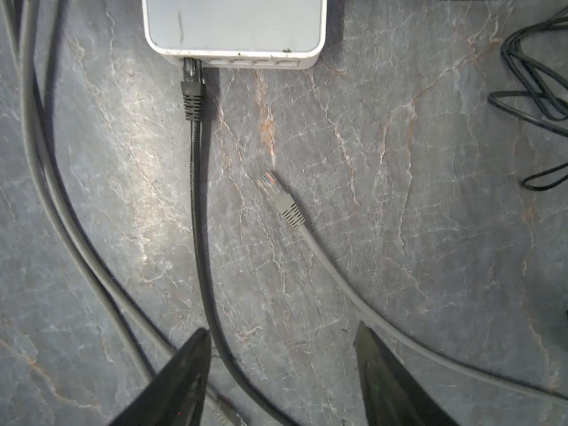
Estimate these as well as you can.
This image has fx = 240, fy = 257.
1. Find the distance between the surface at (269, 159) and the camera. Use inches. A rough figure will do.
7 inches.
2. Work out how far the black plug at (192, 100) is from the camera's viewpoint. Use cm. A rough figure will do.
15 centimetres.
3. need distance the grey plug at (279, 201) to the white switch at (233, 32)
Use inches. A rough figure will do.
4 inches.
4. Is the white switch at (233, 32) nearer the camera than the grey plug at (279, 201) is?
Yes.
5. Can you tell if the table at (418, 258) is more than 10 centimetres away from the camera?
Yes.
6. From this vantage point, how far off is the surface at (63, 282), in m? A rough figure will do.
0.19 metres.
